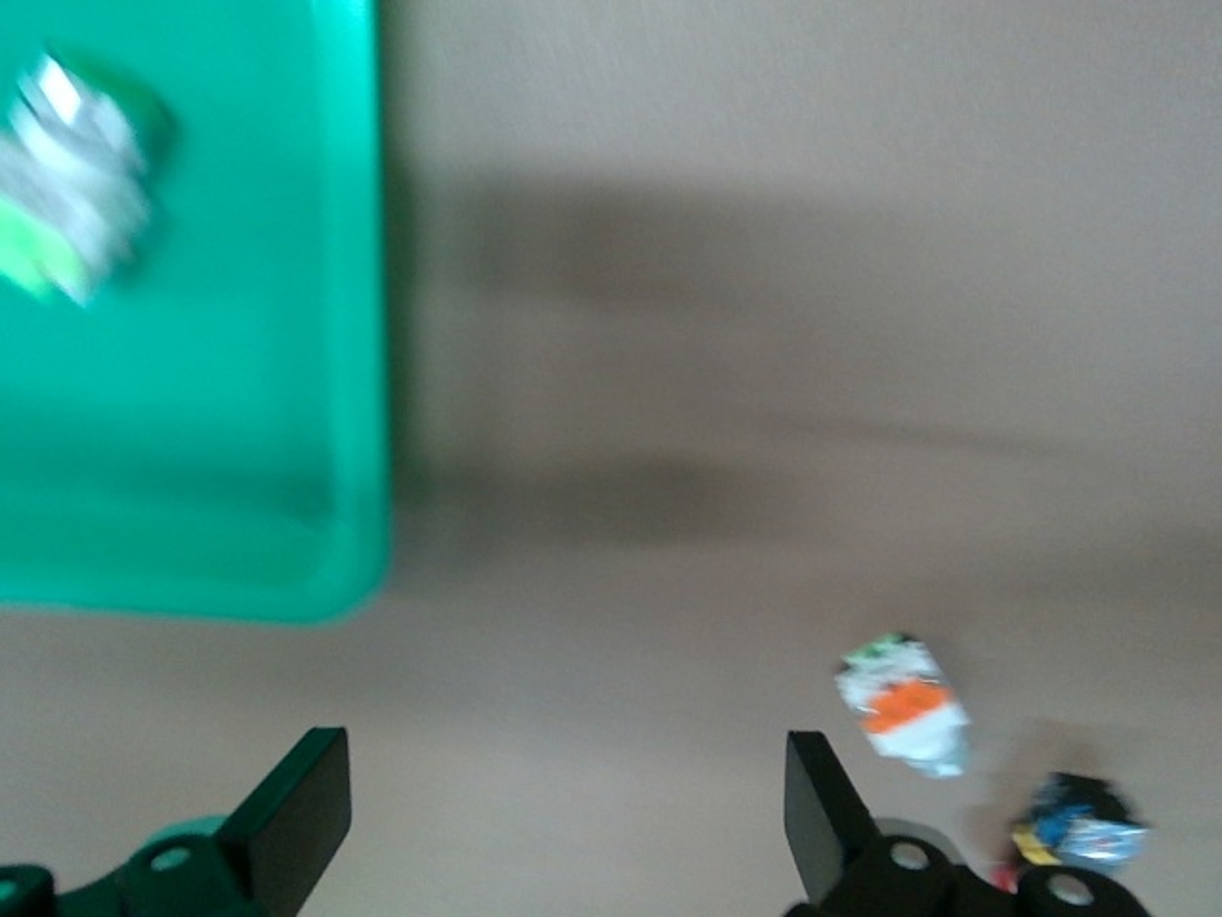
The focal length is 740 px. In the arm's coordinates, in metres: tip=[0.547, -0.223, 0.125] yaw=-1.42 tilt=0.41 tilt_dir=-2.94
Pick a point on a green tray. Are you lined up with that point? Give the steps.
Green tray: at (193, 438)
Where the gripper would land: (579, 468)
Gap right in the picture ≈ -0.142 m
Gap up in the picture ≈ 0.017 m
Picture right, in the arm's axes = (cos(yaw), sin(yaw)) = (cos(-1.42), sin(-1.42)) = (0.150, -0.989)
Picture up, in the arm's axes = (-sin(yaw), cos(yaw)) = (0.989, 0.150)
Move = gap right × picture right + gap up × picture up = -0.142 × (0.150, -0.989) + 0.017 × (0.989, 0.150) = (-0.004, 0.143) m
Goal = tip + move = (0.547, -0.223) + (-0.004, 0.143) = (0.543, -0.080) m
Length of the move = √((-0.004)² + 0.143²) = 0.143 m
Lined up (within 0.02 m)? 0.143 ≥ 0.02, so no
